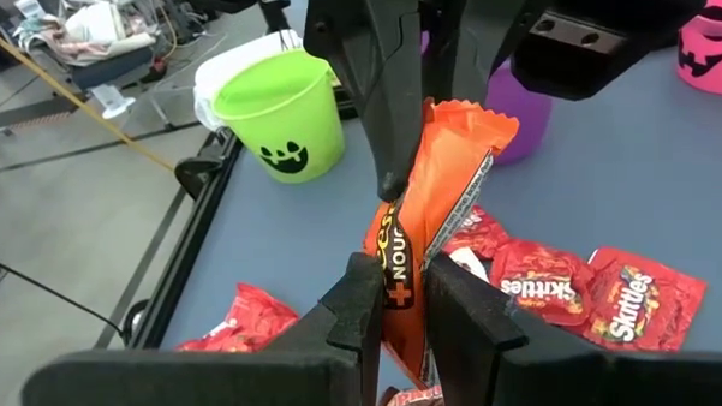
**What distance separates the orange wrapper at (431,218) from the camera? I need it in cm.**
9.4

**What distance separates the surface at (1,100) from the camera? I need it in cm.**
411.9

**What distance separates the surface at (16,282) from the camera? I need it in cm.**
204.3

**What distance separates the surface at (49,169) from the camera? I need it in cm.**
291.8

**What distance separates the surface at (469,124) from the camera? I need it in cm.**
9.9

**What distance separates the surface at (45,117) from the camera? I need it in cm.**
371.7

